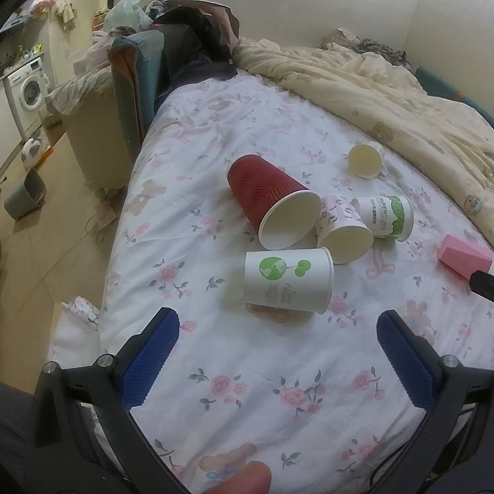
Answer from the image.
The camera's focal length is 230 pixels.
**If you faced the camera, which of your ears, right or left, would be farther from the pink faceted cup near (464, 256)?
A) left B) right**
B

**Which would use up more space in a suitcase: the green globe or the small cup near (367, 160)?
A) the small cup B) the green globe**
A

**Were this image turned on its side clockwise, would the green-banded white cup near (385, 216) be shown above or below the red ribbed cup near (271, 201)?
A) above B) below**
B

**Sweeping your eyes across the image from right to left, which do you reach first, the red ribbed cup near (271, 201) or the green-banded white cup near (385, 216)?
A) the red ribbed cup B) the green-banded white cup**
B

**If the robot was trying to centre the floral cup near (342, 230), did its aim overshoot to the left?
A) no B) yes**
B

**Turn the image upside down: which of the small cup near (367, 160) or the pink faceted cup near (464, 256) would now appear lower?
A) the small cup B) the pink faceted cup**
A

